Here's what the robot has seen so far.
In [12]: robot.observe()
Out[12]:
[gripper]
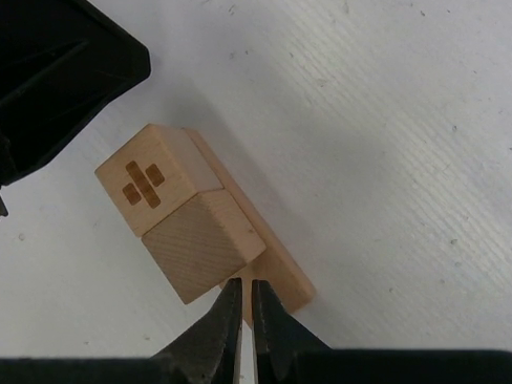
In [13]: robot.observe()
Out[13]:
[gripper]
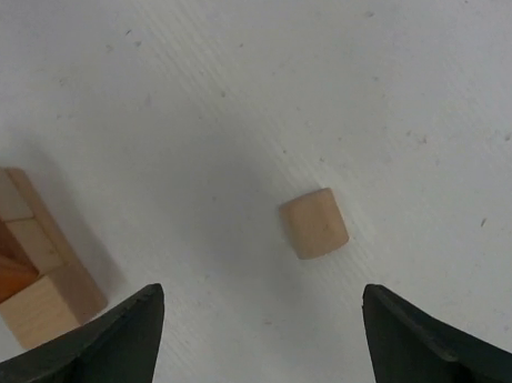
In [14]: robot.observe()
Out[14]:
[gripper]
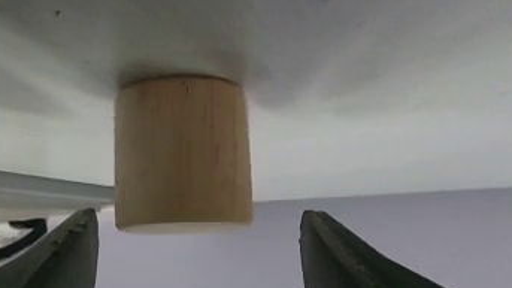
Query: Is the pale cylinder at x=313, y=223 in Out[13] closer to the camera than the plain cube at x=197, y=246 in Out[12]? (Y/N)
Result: N
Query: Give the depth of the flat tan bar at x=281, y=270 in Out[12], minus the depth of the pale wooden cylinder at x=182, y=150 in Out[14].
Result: 54 mm
